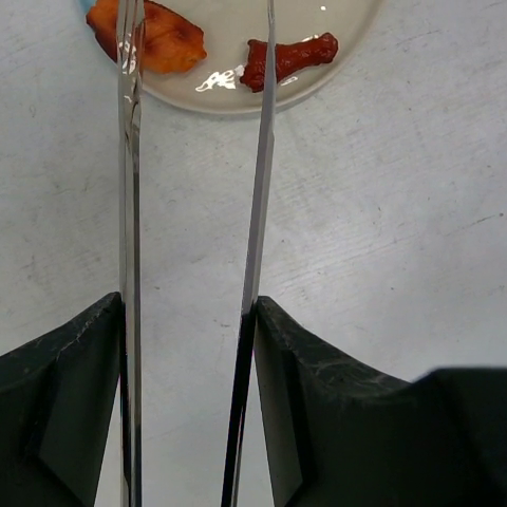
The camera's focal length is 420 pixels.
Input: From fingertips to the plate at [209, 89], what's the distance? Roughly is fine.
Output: 18 cm
